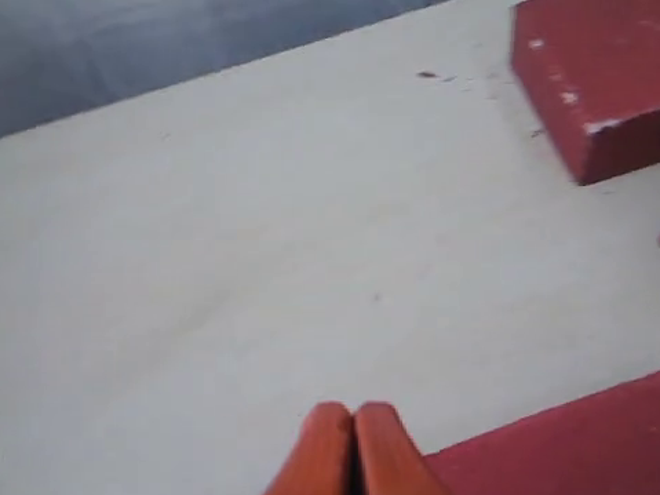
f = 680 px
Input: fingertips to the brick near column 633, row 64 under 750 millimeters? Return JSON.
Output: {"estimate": true}
